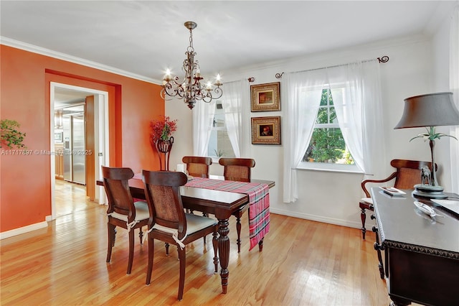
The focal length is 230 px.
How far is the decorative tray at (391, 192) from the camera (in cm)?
171.5
